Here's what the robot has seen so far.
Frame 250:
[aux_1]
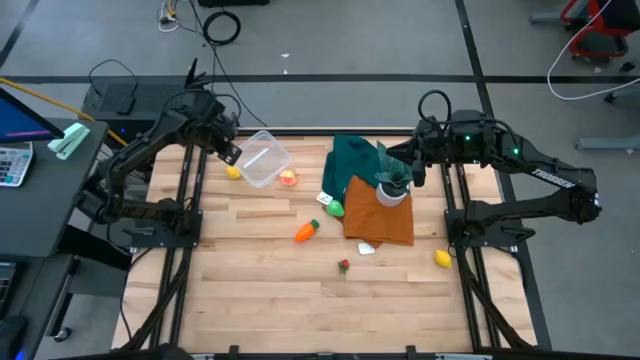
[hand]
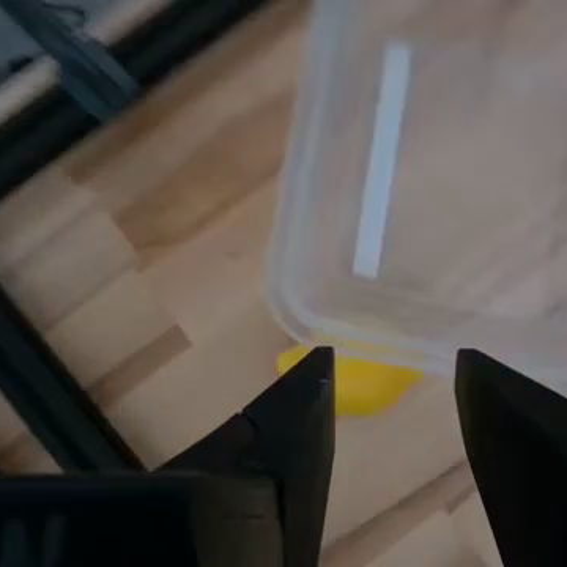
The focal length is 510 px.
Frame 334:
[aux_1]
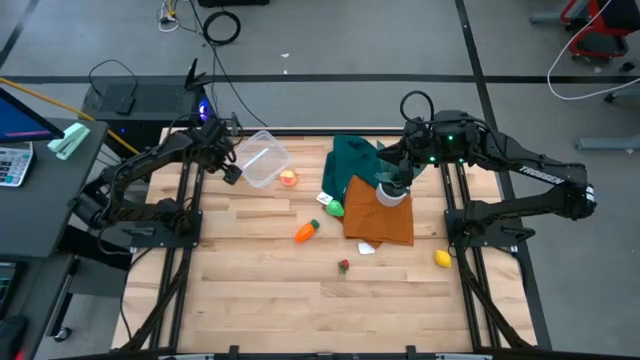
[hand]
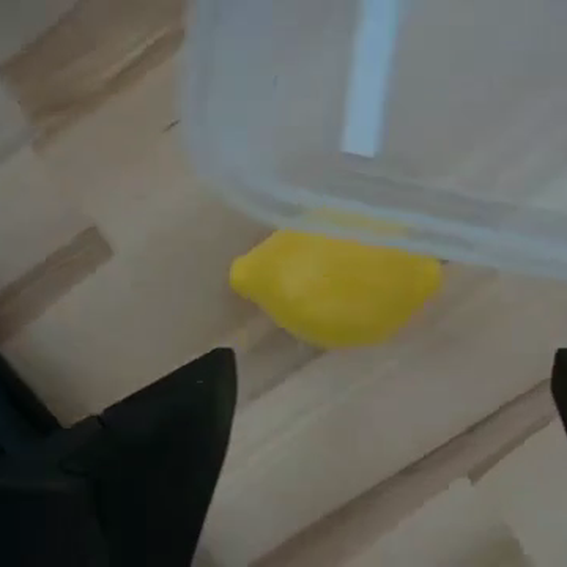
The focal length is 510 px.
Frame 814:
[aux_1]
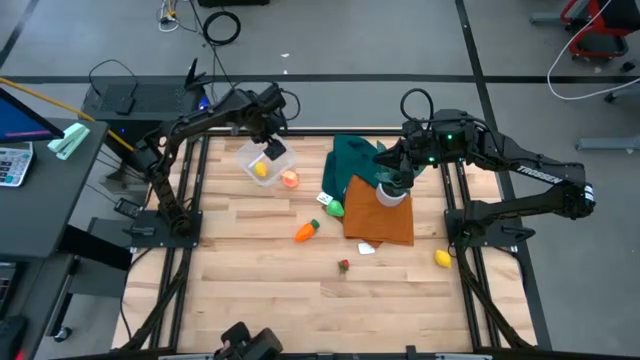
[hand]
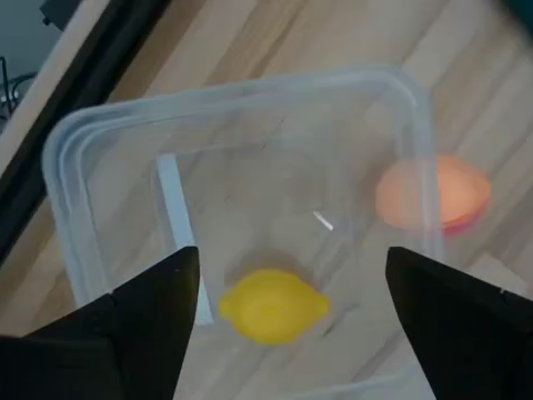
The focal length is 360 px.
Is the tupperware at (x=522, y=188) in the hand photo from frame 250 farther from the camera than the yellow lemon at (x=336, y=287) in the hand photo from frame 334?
yes
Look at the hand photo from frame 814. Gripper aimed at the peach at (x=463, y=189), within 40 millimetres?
no
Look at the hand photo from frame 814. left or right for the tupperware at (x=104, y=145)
left
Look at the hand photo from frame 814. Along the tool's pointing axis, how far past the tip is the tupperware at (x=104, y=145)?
roughly 121 millimetres
